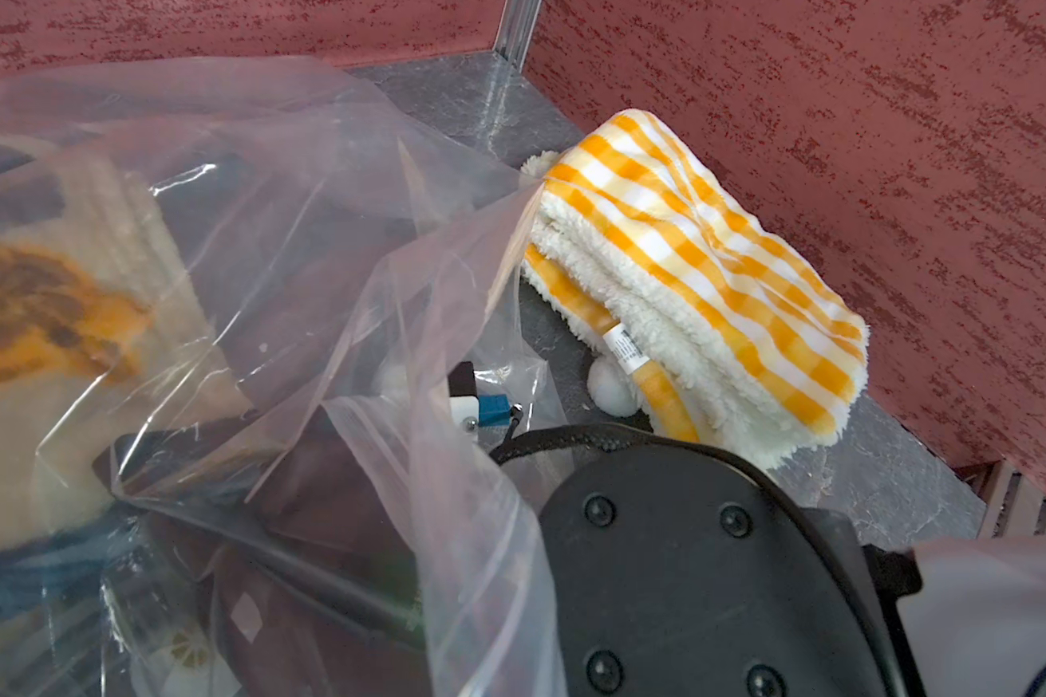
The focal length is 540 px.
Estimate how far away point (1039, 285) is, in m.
0.457
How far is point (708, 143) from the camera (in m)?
0.624
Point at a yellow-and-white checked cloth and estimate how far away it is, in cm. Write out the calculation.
Pixel: (667, 279)
Endpoints: (553, 164), (828, 443)
Size in pixels = sqrt((828 - 553)^2 + (443 - 164)^2) = 392 px
True size ≈ 25.6 cm
Distance = focal length * true size / size in pixels = 540 * 25.6 / 392 = 35.3 cm
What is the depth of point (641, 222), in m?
0.373
